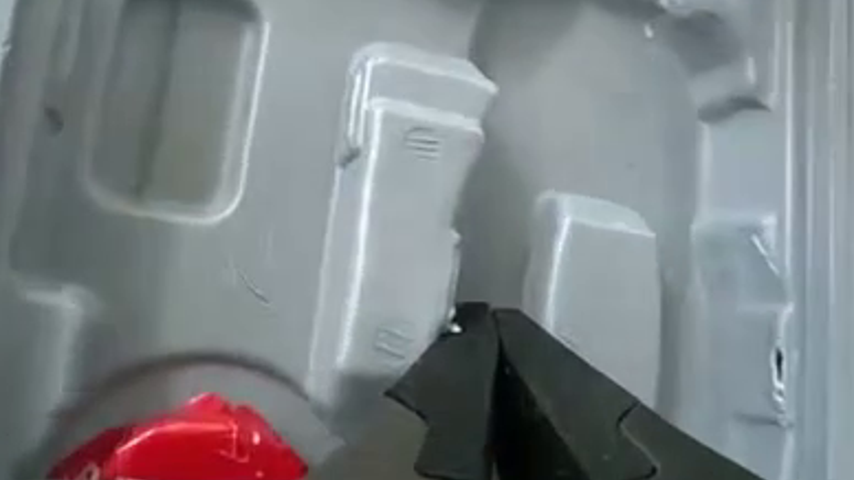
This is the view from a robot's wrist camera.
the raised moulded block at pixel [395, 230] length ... 48 millimetres.
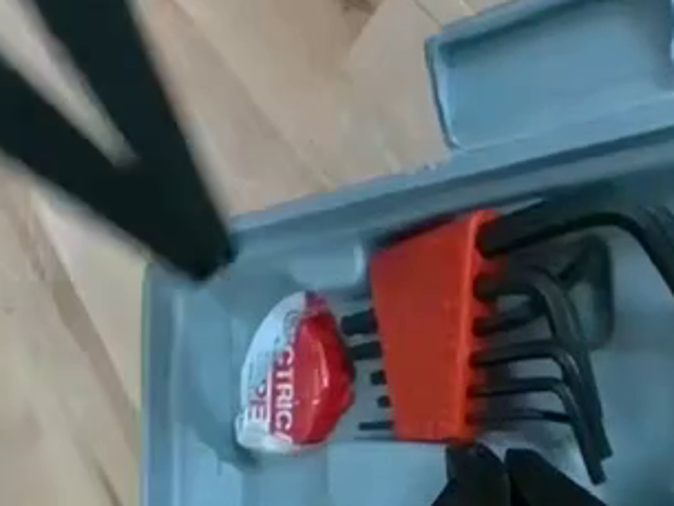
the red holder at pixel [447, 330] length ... 34 millimetres.
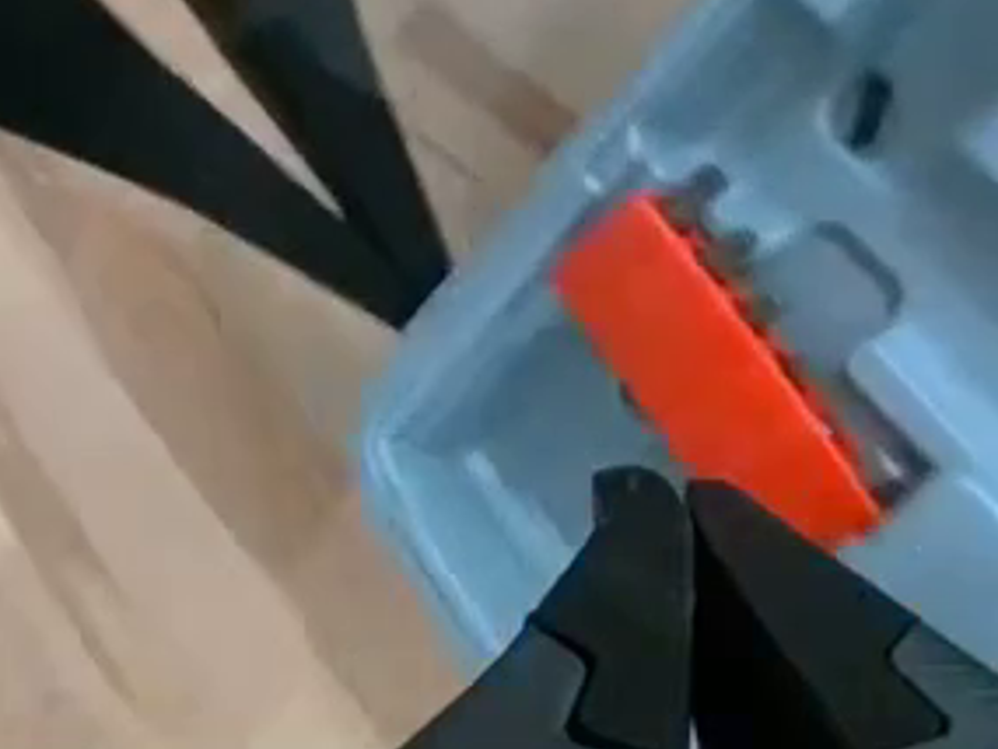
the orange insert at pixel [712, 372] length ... 51 millimetres.
